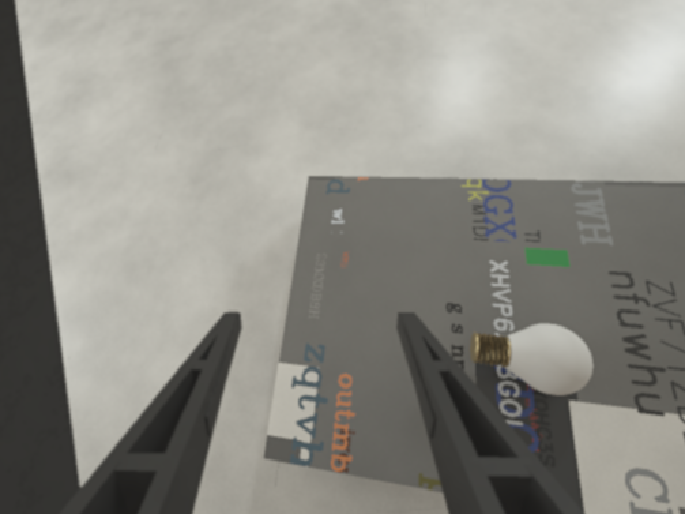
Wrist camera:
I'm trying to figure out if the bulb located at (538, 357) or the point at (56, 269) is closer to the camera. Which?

the bulb located at (538, 357)

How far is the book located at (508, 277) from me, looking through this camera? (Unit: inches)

6.9 inches

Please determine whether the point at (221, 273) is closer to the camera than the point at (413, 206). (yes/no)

no

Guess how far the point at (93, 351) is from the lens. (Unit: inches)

8.4 inches

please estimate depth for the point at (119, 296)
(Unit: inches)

8.9 inches

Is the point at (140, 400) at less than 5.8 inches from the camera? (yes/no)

no

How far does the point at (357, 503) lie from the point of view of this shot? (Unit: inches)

7.0 inches

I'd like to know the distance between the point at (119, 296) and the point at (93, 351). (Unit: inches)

1.4 inches

